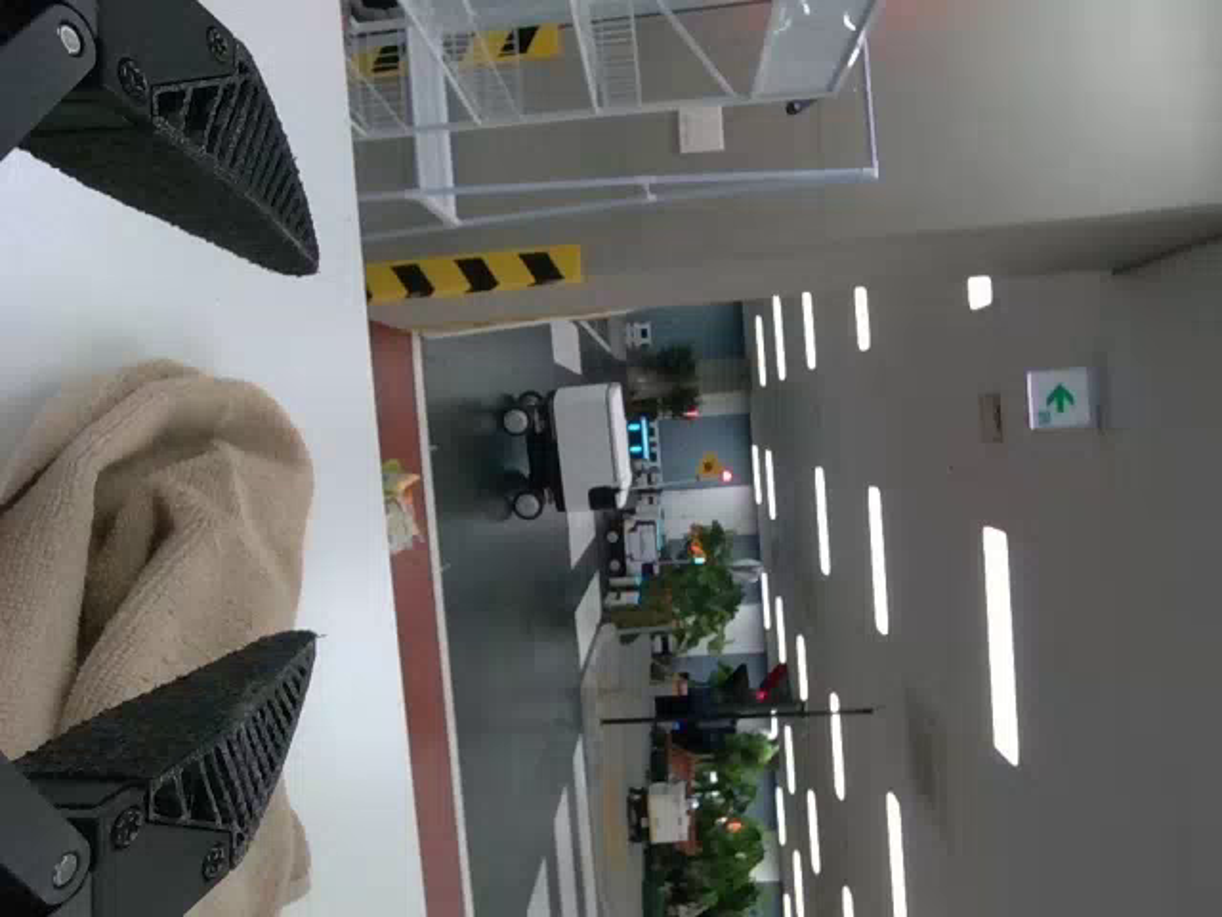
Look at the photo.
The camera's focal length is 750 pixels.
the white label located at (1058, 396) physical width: 0.8 feet.
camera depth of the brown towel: 0.9 feet.
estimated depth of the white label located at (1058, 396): 9.5 feet.
